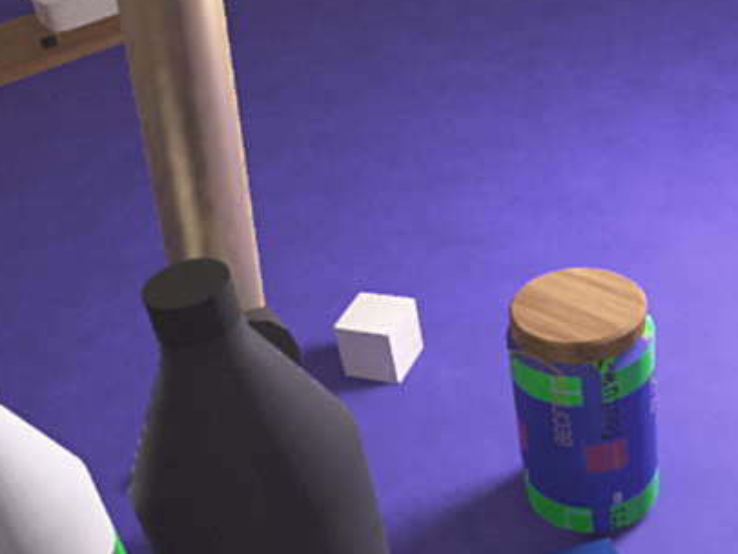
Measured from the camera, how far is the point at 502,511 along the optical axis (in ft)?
2.066

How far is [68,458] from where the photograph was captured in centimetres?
43.8

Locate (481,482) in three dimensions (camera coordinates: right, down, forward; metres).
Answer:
(0.075, 0.137, 0.654)

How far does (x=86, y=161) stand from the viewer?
124.9 centimetres

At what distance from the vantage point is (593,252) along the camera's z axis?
2.830ft

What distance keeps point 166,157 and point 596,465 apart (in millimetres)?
295

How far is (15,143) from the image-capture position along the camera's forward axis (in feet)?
4.433

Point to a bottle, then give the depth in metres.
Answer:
(22,538), 0.405 metres

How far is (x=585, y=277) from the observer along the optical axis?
0.574m

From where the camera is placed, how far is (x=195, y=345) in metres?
0.318

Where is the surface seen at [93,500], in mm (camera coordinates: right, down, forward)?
(-124, 101, 440)

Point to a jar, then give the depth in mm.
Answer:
[585, 398], 538 mm

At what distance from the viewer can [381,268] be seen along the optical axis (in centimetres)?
90.3
